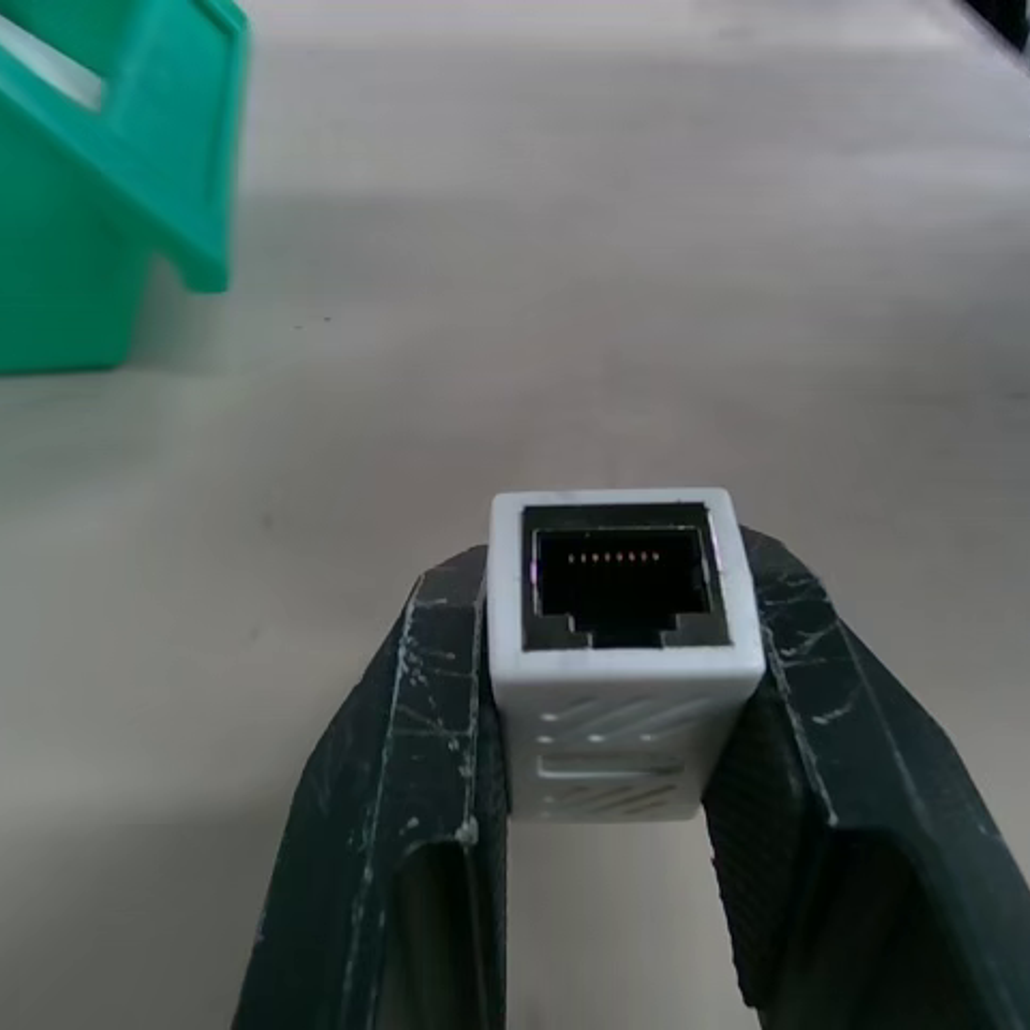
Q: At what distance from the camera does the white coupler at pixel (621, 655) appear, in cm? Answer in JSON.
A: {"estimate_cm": 6.7}
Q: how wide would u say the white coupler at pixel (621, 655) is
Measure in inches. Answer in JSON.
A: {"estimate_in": 0.9}
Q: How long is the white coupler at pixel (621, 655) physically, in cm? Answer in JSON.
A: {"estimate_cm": 3.2}
